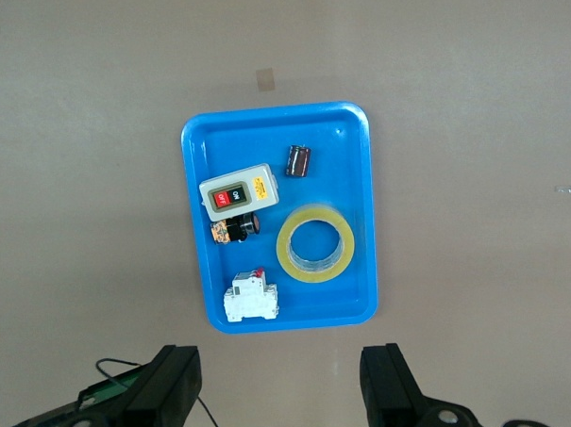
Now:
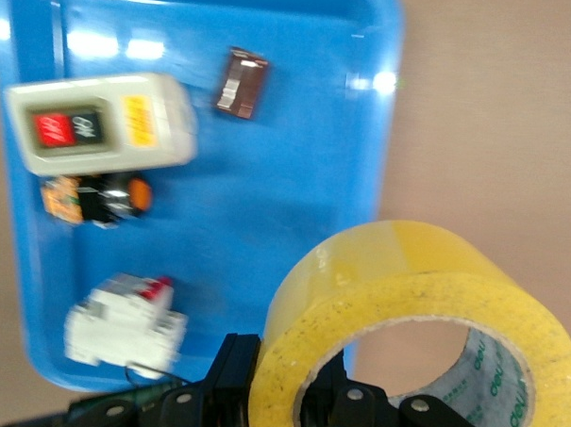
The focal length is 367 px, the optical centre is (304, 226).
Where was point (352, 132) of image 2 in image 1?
[354, 172]
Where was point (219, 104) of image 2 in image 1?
[287, 172]
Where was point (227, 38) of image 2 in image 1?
[286, 140]
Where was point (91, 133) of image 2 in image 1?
[238, 197]
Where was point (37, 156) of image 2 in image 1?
[215, 212]
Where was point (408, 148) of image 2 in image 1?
[383, 174]
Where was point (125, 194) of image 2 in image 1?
[251, 223]
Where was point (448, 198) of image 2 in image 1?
[409, 195]
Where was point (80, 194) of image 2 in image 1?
[227, 228]
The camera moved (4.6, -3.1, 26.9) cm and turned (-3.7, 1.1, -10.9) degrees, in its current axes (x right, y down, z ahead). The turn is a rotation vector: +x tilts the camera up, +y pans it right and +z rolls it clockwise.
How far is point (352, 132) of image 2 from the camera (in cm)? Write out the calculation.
Same point in image 1: (354, 172)
Lens distortion: small
Without the rotation = (354, 172) rotated by (3.7, -1.1, 10.9) degrees = (359, 158)
Disparity in y = 158 − 132 = 26 px
Pixels from centre = 158 − 226 = -68 px
Depth = (focal length × move down − pixels from centre × move ahead) / disparity = (367 × (-3.1) − (-68) × 26.9) / 26 = (-1137.7 − (-1829.2)) / 26 = 691.5 / 26 = 26.6 cm
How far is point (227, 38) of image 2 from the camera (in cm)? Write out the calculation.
Same point in image 1: (286, 140)
Lens distortion: small
Without the rotation = (286, 140) rotated by (3.7, -1.1, 10.9) degrees = (298, 112)
Disparity in y = 112 − 38 = 74 px
Pixels from centre = 112 − 226 = -114 px
Depth = (focal length × move down − pixels from centre × move ahead) / disparity = (367 × (-3.1) − (-114) × 26.9) / 74 = (-1137.7 − (-3066.6)) / 74 = 1928.9 / 74 = 26.1 cm
